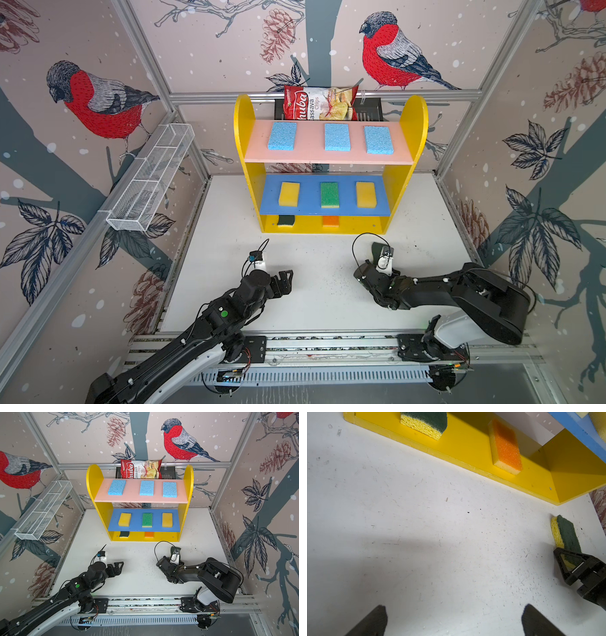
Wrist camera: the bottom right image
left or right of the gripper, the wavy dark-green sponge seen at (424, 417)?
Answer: left
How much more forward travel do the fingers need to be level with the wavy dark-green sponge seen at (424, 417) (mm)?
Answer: 201 mm
